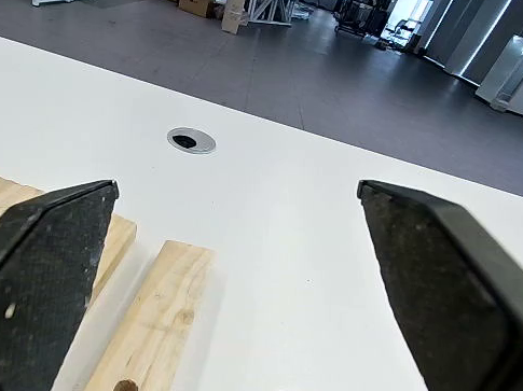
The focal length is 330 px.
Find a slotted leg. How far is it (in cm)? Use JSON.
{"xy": [153, 322], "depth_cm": 17.5}
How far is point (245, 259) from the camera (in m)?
0.26
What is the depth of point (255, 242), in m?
0.28
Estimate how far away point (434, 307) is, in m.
0.07
